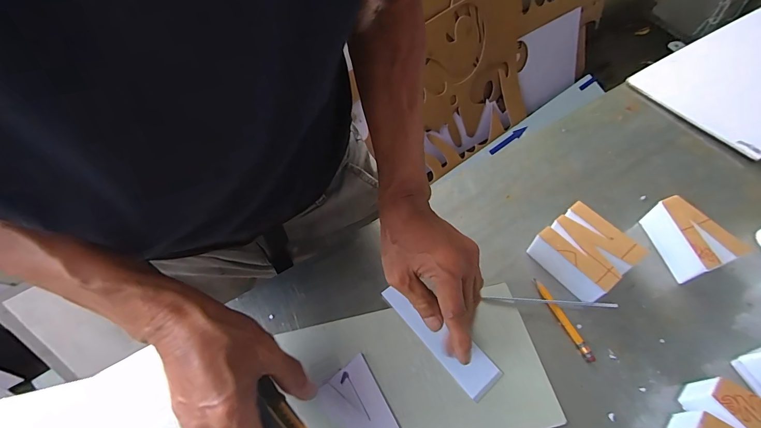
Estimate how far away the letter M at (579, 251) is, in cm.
39.4
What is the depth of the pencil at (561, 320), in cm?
37.3
